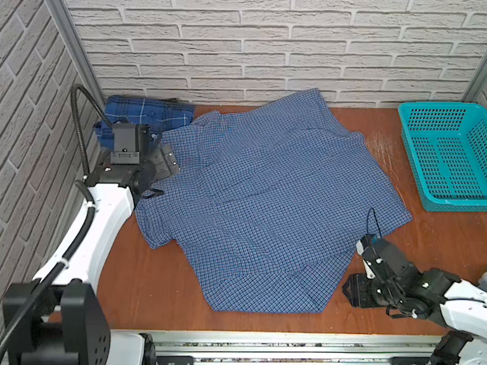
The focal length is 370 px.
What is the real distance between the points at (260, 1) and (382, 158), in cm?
57.6
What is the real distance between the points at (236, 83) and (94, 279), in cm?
83.6
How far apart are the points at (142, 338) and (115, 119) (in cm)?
60.9
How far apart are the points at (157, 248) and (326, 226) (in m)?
0.430
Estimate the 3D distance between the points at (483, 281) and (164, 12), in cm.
103.1
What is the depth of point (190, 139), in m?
1.053
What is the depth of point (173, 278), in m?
0.885
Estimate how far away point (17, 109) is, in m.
0.833
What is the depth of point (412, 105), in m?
1.144
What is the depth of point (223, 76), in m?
1.177
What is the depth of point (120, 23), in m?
1.034
